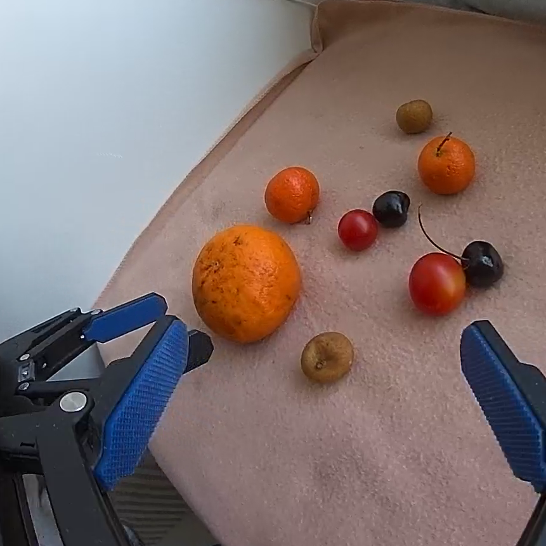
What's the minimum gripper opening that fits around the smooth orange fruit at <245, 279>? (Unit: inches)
2.6
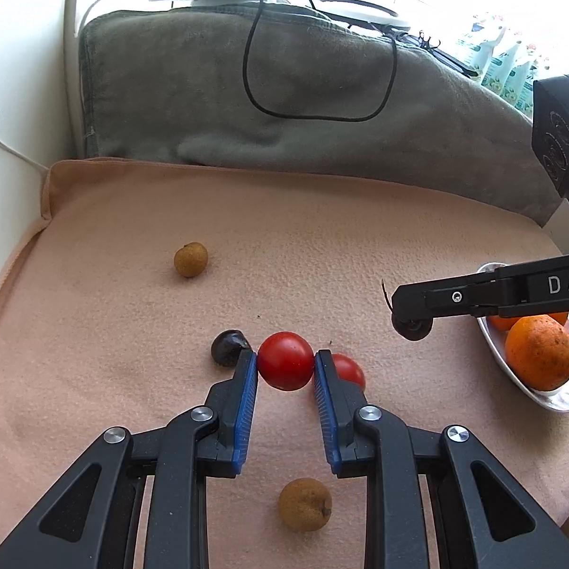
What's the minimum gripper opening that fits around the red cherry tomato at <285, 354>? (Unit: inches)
0.9
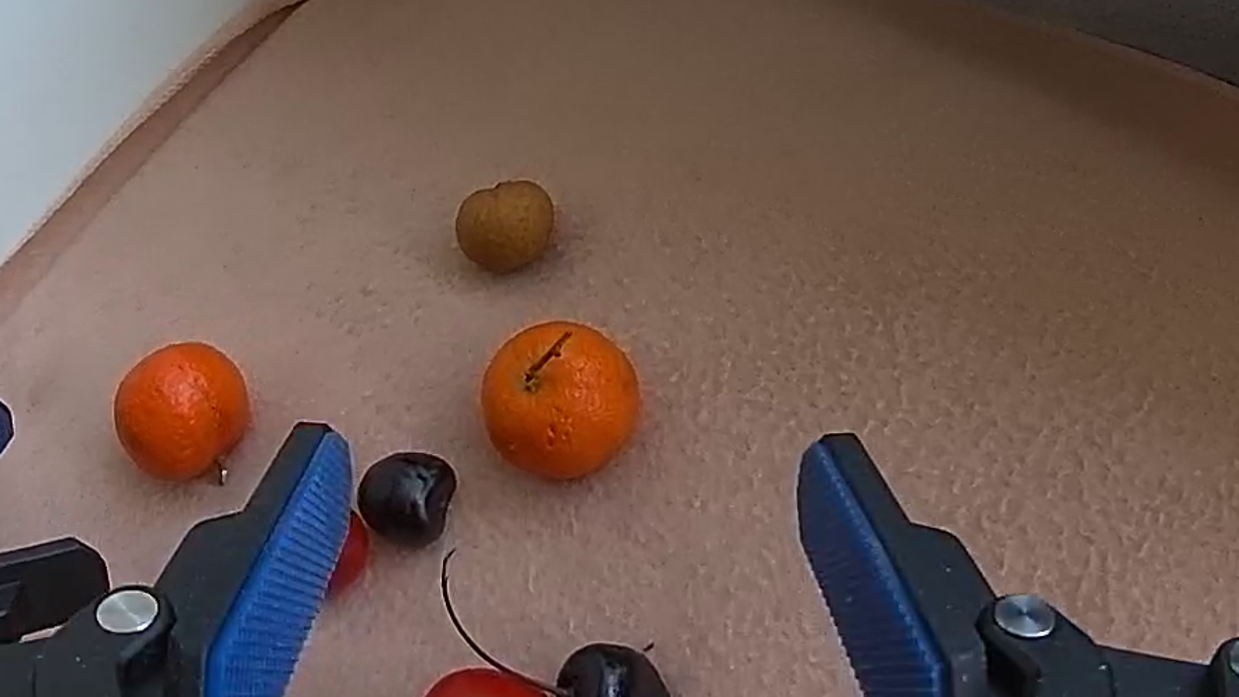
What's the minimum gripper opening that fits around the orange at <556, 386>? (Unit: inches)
1.4
